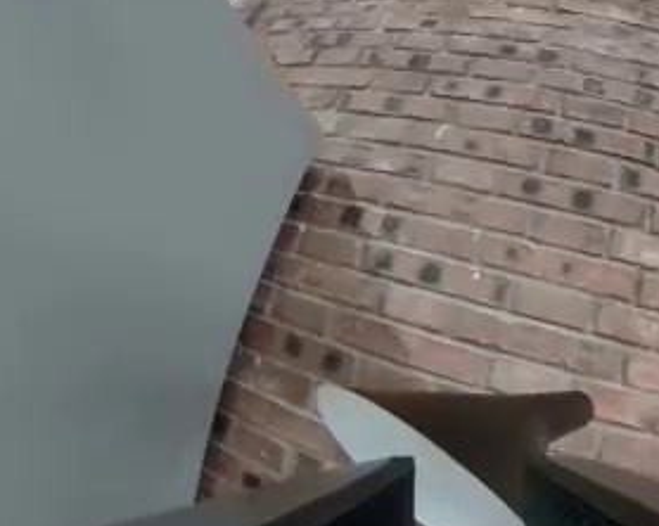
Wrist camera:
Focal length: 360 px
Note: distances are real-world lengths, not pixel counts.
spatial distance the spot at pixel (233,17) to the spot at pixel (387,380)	50.5 centimeters
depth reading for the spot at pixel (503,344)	43.8 centimeters
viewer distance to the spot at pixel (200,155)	43.2 centimeters
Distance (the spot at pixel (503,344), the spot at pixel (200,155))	45.1 centimeters
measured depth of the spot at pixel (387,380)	50.2 centimeters
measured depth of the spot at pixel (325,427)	52.4 centimeters
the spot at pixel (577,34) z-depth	52.6 centimeters
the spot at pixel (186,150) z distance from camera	41.4 centimeters
